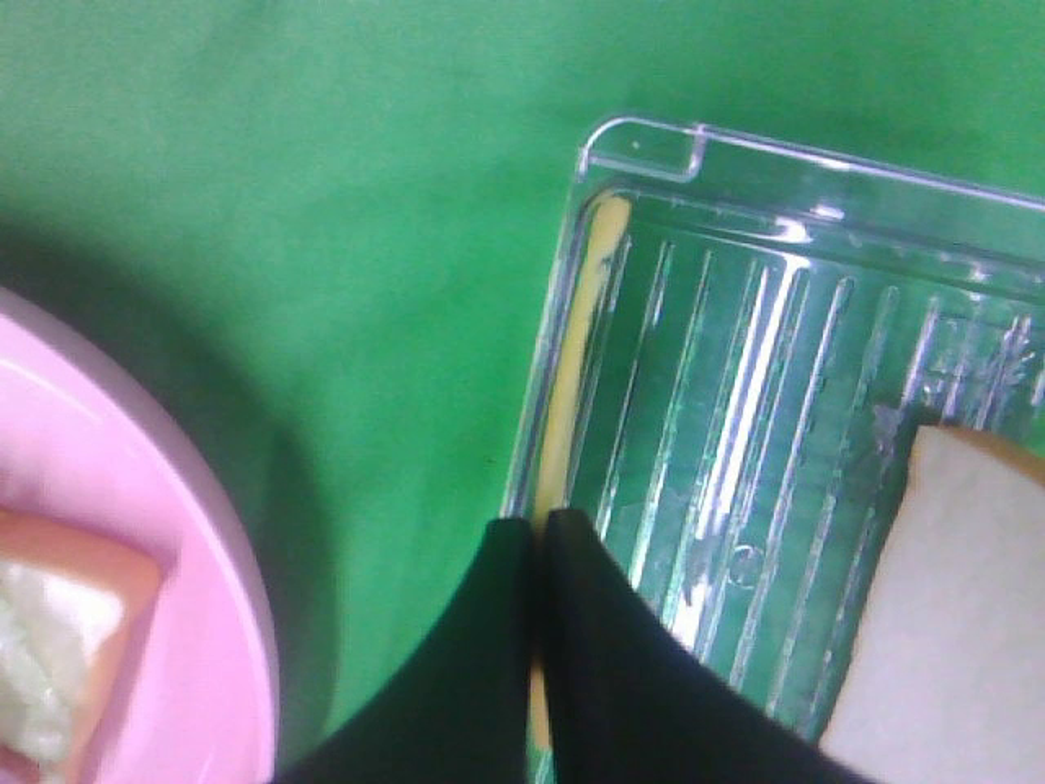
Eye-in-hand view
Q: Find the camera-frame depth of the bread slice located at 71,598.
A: 18.2 cm.
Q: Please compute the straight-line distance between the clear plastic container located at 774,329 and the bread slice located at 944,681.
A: 8.5 cm.
